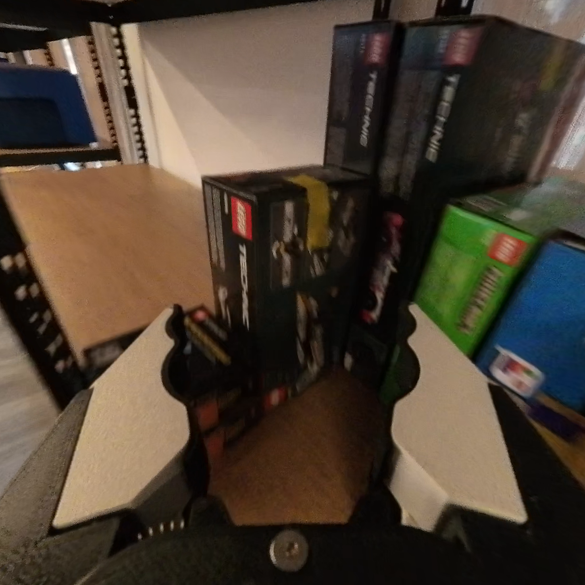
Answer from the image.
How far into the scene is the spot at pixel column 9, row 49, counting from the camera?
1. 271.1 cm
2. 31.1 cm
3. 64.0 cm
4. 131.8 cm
1
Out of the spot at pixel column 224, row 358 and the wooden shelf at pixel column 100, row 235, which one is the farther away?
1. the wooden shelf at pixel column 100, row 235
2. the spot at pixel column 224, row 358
1
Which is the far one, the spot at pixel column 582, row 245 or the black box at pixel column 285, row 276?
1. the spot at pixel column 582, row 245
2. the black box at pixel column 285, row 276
2
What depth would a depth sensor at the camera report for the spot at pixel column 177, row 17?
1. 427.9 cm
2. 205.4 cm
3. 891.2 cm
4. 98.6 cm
4
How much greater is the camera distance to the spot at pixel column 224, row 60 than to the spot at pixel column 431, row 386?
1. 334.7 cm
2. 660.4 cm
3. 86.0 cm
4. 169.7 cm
3
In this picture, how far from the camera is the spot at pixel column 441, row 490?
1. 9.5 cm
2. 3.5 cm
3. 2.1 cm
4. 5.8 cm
4
